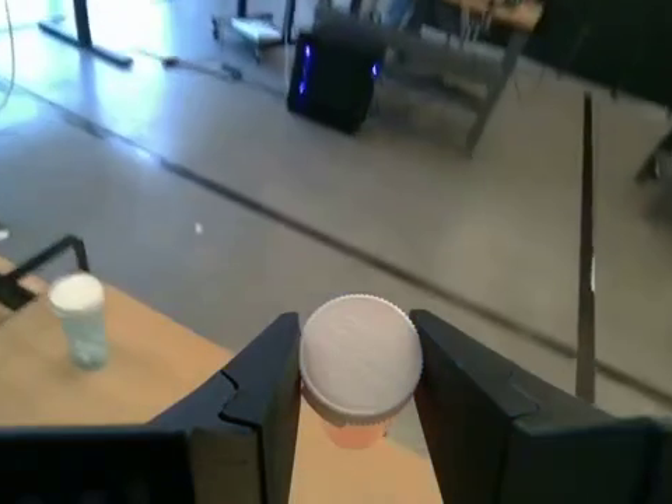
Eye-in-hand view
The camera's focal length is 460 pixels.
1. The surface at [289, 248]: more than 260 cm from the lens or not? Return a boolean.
false
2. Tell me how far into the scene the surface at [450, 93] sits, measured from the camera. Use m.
2.915 m
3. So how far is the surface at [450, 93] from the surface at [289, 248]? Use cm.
168.7 cm
